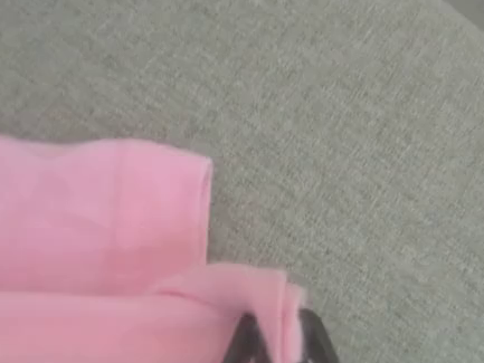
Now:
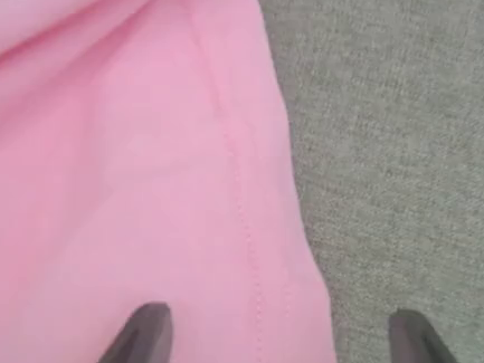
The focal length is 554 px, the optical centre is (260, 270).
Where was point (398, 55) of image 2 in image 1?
[449, 318]
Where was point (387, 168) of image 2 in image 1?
out of view
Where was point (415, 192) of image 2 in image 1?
out of view
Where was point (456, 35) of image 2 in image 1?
out of view
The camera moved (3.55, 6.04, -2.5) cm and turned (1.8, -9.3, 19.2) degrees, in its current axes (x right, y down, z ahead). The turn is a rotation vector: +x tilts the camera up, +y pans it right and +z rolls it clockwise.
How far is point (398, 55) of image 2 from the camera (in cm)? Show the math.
In image 1: (449, 318)
Lens distortion: small
With the camera's turn undone = (449, 318) rotated by (-1.8, 9.3, -19.2) degrees = (564, 254)
Shift in y = 254 − 55 = 199 px
Pixels from centre = 254 − 270 = -16 px
Depth = (focal length × move down − pixels from centre × move ahead) / shift = (554 × 6.04 − (-16) × (-2.5)) / 199 = (3346.16 − 40) / 199 = 3306.16 / 199 = 16.6 cm
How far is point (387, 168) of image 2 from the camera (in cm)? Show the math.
In image 1: out of view, so can't triangulate
Depth by eye ≈ 15.5 cm
